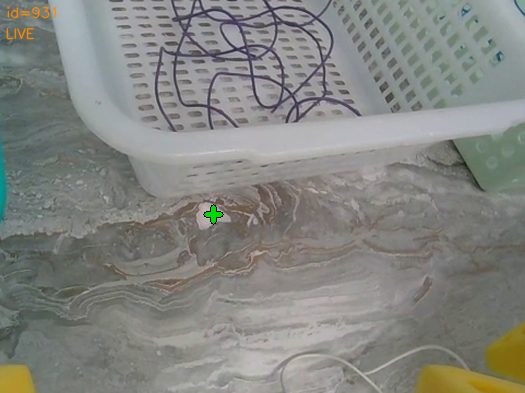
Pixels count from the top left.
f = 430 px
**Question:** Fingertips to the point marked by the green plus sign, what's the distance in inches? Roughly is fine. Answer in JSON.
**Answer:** {"result_in": 7}

